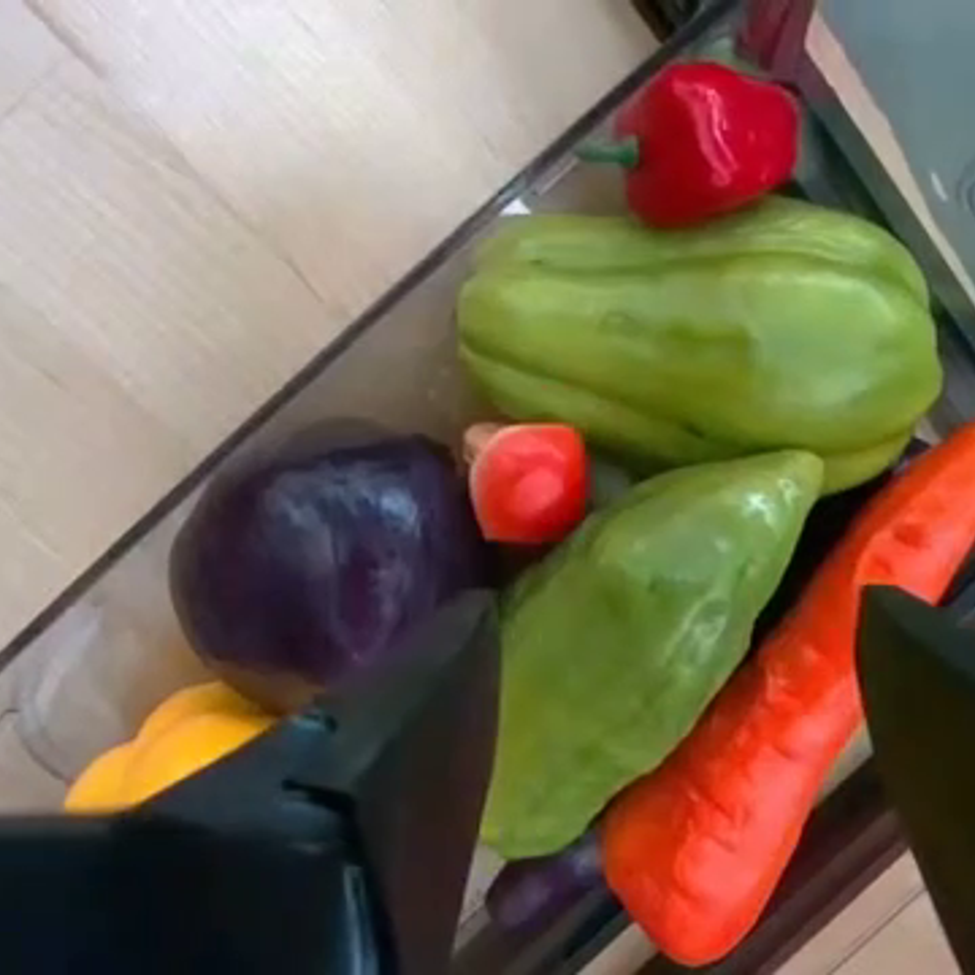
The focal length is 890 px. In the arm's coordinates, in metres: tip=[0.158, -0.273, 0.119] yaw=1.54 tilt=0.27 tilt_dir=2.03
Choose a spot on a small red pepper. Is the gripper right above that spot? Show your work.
Small red pepper: at (708, 131)
Going straight down, the gripper lands at: (541, 495)
Gap right in the picture ≈ 0.031 m
Gap up in the picture ≈ 0.070 m
Picture right, in the arm's axes = (cos(yaw), sin(yaw)) = (cos(1.54), sin(1.54)) = (0.031, 1.000)
Picture up, in the arm's axes = (-sin(yaw), cos(yaw)) = (-1.000, 0.031)
Move = gap right × picture right + gap up × picture up = 0.031 × (0.031, 1.000) + 0.070 × (-1.000, 0.031) = (-0.069, 0.033) m
Target = tip + move = (0.158, -0.273) + (-0.069, 0.033) = (0.089, -0.240) m
Length of the move = √((-0.069)² + 0.033²) = 0.076 m
Lined up (within 0.02 m)? 0.076 ≥ 0.02, so no
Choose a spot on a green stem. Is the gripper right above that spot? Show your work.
Green stem: at (618, 150)
Going straight down, the gripper lands at: (541, 495)
Gap right in the picture ≈ 0.019 m
Gap up in the picture ≈ 0.069 m
Picture right, in the arm's axes = (cos(yaw), sin(yaw)) = (cos(1.54), sin(1.54)) = (0.031, 1.000)
Picture up, in the arm's axes = (-sin(yaw), cos(yaw)) = (-1.000, 0.031)
Move = gap right × picture right + gap up × picture up = 0.019 × (0.031, 1.000) + 0.069 × (-1.000, 0.031) = (-0.068, 0.021) m
Target = tip + move = (0.158, -0.273) + (-0.068, 0.021) = (0.090, -0.252) m
Length of the move = √((-0.068)² + 0.021²) = 0.071 m
Lined up (within 0.02 m)? 0.071 ≥ 0.02, so no
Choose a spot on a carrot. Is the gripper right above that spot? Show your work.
Carrot: at (702, 824)
Going straight down, the gripper lands at: (541, 495)
Gap right in the picture ≈ 0.031 m
Gap up in the picture ≈ -0.072 m
Picture right, in the arm's axes = (cos(yaw), sin(yaw)) = (cos(1.54), sin(1.54)) = (0.031, 1.000)
Picture up, in the arm's axes = (-sin(yaw), cos(yaw)) = (-1.000, 0.031)
Move = gap right × picture right + gap up × picture up = 0.031 × (0.031, 1.000) + (-0.072) × (-1.000, 0.031) = (0.073, 0.029) m
Target = tip + move = (0.158, -0.273) + (0.073, 0.029) = (0.231, -0.244) m
Length of the move = √(0.073² + 0.029²) = 0.079 m
Lined up (within 0.02 m)? 0.079 ≥ 0.02, so no
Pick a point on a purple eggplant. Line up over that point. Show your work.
Purple eggplant: at (329, 543)
Going straight down, the gripper lands at: (541, 495)
Gap right in the picture ≈ -0.043 m
Gap up in the picture ≈ -0.008 m
Picture right, in the arm's axes = (cos(yaw), sin(yaw)) = (cos(1.54), sin(1.54)) = (0.031, 1.000)
Picture up, in the arm's axes = (-sin(yaw), cos(yaw)) = (-1.000, 0.031)
Move = gap right × picture right + gap up × picture up = -0.043 × (0.031, 1.000) + (-0.008) × (-1.000, 0.031) = (0.007, -0.043) m
Target = tip + move = (0.158, -0.273) + (0.007, -0.043) = (0.165, -0.316) m
Length of the move = √(0.007² + (-0.043)²) = 0.044 m
Lined up already (within 0.02 m)? 0.044 ≥ 0.02, so no
